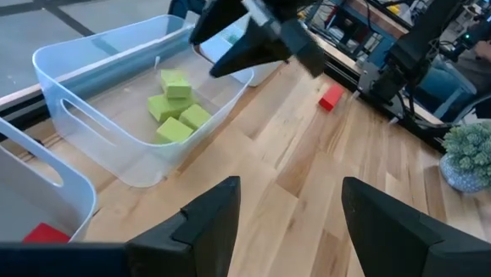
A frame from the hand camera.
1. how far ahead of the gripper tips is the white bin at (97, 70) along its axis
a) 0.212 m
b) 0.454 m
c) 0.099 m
a)
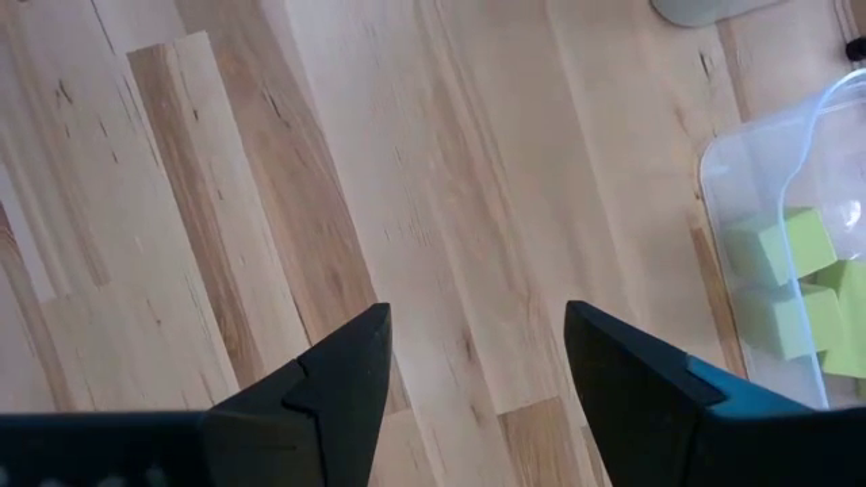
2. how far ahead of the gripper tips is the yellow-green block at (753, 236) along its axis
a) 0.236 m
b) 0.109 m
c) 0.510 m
b)
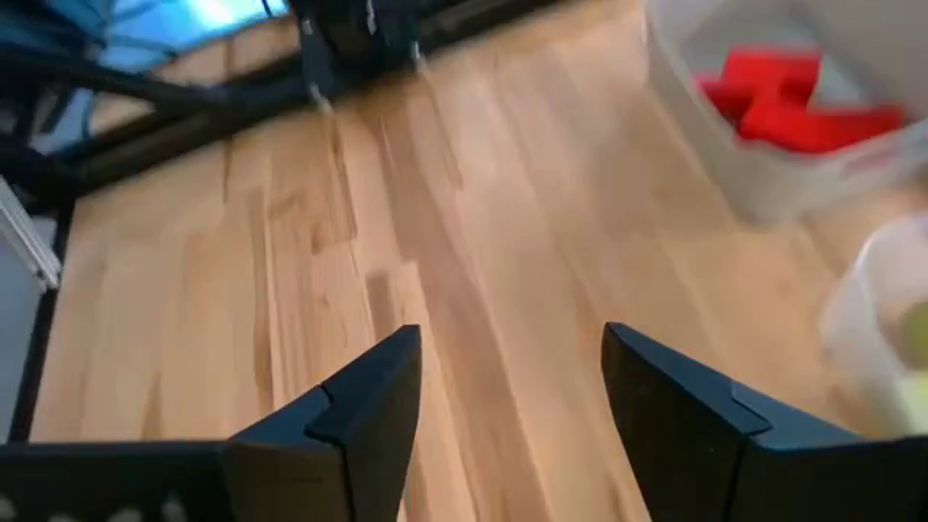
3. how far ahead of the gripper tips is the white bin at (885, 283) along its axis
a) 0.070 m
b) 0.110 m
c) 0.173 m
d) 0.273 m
c)
